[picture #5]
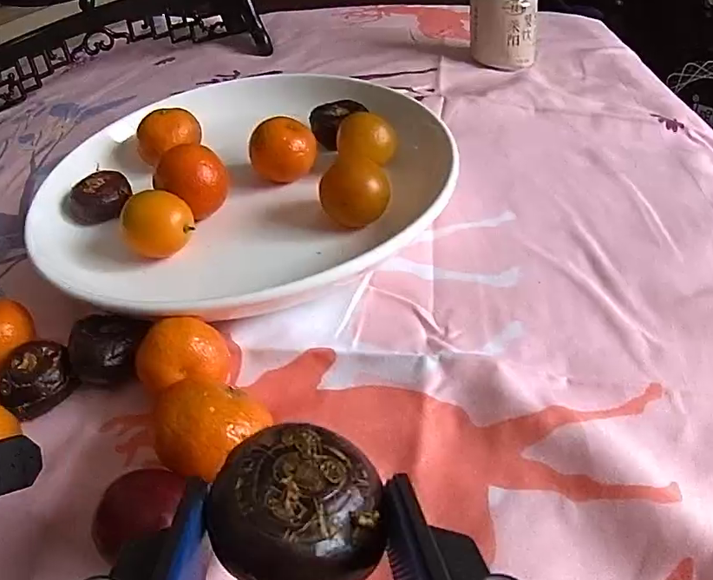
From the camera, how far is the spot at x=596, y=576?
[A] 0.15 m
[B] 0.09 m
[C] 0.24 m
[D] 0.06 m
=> A
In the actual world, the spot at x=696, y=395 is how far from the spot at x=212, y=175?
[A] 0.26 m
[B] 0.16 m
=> A
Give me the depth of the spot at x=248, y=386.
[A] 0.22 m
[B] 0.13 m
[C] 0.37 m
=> A
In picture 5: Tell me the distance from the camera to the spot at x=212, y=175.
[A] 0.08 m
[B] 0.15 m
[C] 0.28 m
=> C
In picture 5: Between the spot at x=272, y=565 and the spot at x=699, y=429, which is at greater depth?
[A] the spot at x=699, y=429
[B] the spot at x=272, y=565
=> A
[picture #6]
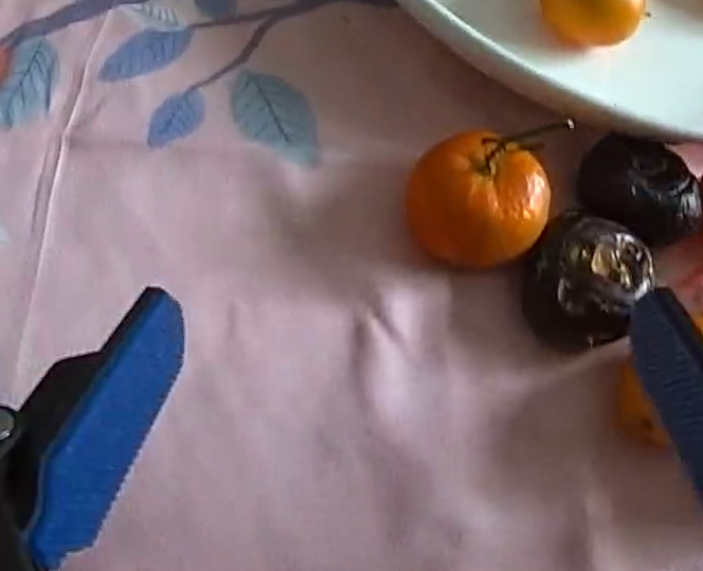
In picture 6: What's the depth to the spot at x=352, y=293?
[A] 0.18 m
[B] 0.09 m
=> A
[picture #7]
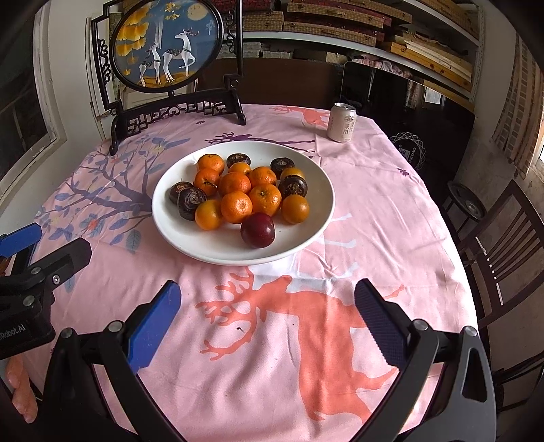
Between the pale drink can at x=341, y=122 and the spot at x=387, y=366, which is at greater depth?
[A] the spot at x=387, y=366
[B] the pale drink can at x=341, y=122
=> B
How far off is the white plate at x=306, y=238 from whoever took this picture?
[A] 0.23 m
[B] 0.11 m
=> A
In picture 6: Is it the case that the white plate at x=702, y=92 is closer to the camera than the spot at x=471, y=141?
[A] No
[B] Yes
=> A
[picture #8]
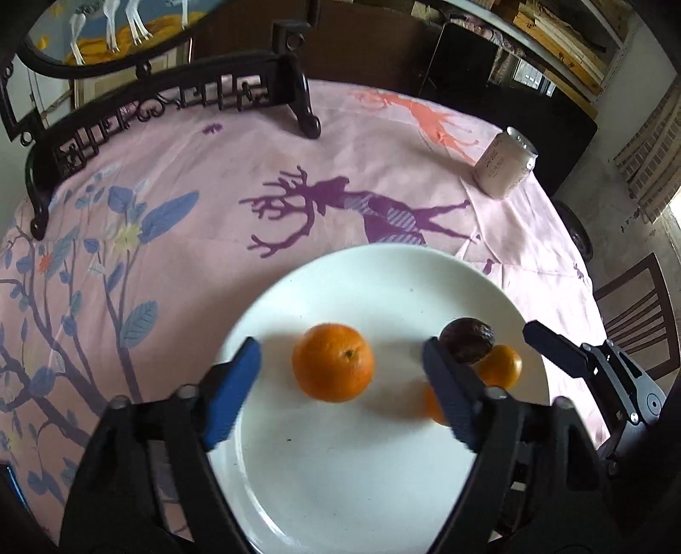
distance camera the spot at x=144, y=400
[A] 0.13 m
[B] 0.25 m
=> A
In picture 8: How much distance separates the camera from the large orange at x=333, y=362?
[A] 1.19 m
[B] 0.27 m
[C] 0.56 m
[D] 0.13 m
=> D
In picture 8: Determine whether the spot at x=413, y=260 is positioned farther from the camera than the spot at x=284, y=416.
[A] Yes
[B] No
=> A
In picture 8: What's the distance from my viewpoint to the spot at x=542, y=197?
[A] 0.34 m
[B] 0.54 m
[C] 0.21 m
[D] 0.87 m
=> A
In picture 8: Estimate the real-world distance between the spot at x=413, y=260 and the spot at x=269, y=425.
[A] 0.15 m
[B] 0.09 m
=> A
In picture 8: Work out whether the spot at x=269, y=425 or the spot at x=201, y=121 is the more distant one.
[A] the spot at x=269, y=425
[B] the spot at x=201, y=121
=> B
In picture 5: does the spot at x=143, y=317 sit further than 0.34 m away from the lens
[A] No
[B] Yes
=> A
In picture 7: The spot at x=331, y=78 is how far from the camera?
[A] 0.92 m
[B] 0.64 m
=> A
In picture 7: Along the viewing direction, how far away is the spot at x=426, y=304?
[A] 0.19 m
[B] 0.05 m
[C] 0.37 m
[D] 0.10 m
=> A
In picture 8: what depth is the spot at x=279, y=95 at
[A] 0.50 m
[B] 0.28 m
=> B
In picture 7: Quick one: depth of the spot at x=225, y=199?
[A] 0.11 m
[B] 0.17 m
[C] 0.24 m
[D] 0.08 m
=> C
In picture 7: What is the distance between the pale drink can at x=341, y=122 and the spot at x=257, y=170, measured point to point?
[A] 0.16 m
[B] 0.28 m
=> B
